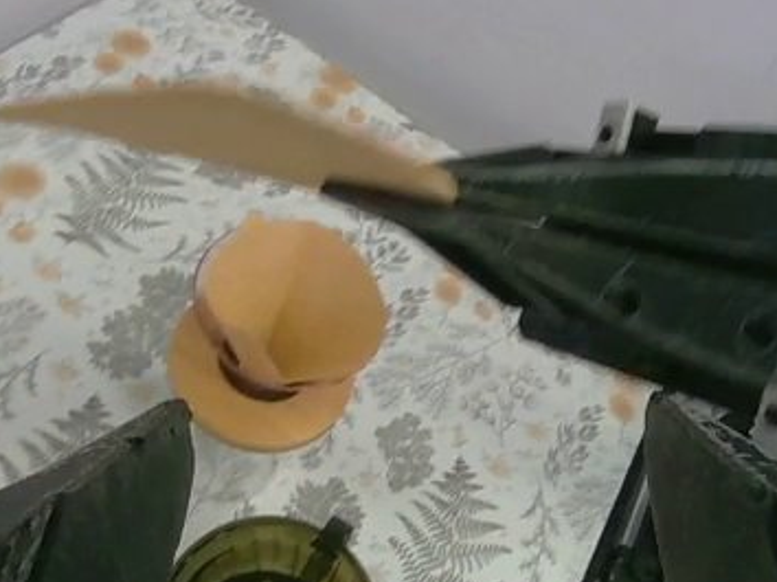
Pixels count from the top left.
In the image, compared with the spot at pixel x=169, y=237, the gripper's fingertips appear lower.
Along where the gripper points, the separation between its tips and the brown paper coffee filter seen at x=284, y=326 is 26.2 cm.
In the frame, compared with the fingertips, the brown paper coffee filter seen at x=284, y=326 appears higher.
